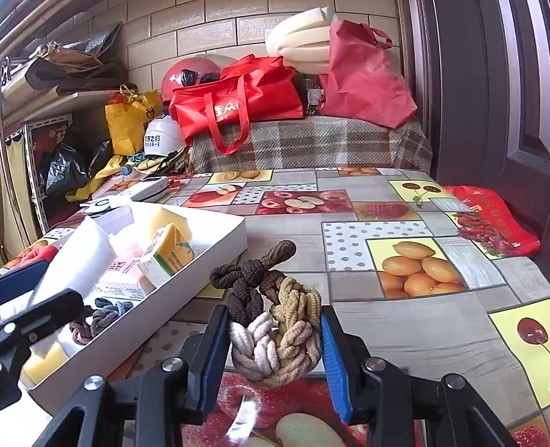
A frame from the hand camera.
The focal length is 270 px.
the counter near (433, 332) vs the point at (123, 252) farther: the point at (123, 252)
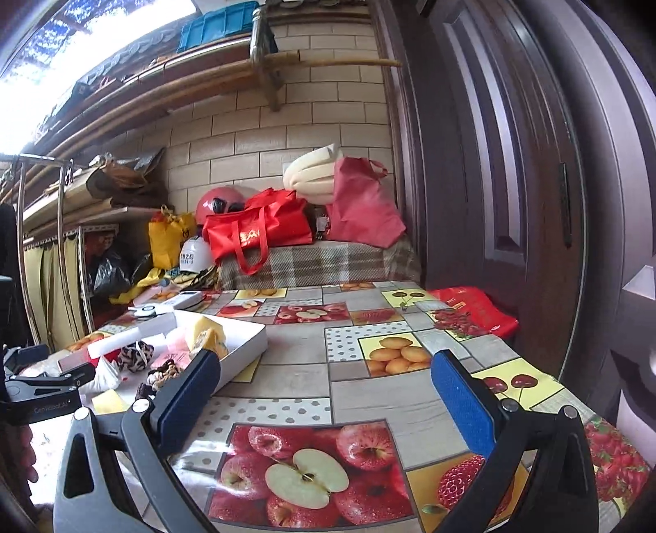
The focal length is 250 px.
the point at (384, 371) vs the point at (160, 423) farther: the point at (384, 371)
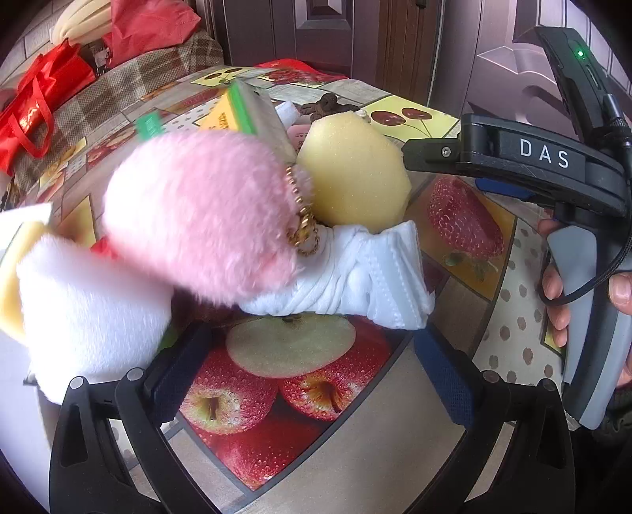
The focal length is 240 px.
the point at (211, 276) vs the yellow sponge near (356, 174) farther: the yellow sponge near (356, 174)
